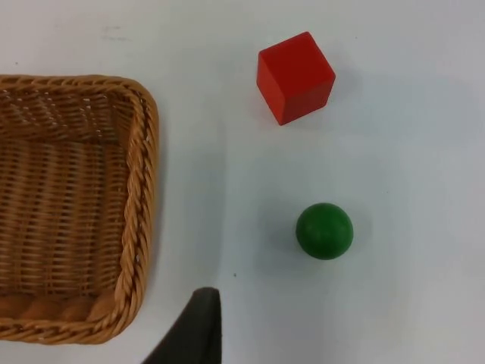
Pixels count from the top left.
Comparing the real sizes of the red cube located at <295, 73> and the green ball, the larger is the red cube.
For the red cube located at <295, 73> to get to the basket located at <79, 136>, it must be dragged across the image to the left.
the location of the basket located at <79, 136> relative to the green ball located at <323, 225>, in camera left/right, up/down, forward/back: 7.8 in left, 2.9 in up and 1.9 in forward
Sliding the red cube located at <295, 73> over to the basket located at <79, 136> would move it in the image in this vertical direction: down.
